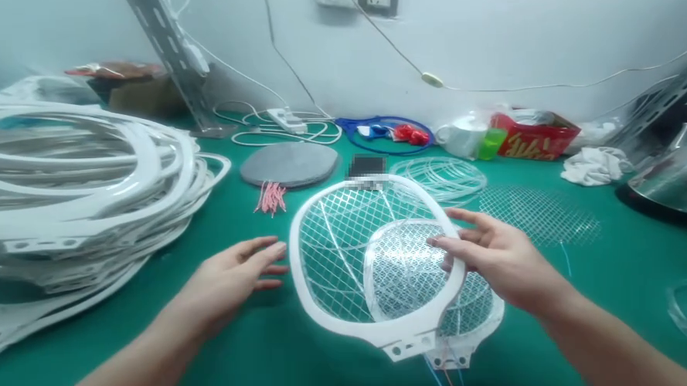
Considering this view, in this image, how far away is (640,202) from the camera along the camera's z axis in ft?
1.359

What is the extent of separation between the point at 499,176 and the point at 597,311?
0.441 m

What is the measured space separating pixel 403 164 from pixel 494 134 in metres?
0.269

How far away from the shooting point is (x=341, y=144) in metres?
0.649

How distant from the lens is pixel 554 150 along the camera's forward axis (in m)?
0.574

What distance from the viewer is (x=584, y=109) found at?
52.7cm

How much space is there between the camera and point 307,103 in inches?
29.76

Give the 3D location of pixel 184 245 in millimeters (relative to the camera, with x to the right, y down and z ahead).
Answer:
(-204, 93, 380)

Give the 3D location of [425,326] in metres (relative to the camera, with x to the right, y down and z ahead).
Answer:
(0.066, 0.143, 0.186)

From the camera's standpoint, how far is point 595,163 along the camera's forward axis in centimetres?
50.4

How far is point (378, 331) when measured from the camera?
20.0 cm

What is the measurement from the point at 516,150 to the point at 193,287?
734mm

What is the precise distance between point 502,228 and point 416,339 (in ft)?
0.458

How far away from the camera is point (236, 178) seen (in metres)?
0.508

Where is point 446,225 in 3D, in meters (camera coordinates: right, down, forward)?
(0.105, 0.044, 0.232)

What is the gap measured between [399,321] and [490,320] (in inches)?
5.63

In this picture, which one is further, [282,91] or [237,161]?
[282,91]

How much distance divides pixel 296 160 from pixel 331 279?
0.371 metres

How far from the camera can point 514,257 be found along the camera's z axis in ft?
0.528
